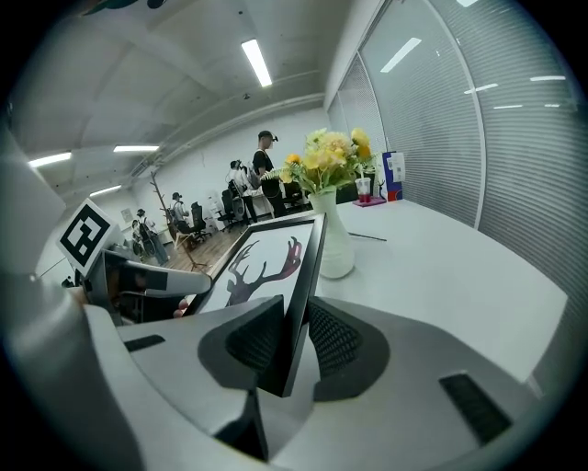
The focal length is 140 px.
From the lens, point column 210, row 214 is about 165 inches away.
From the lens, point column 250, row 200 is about 137 inches away.
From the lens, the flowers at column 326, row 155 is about 9 inches away.
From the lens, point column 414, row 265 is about 11 inches away.
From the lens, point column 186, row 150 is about 138 inches away.
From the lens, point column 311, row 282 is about 5 inches away.
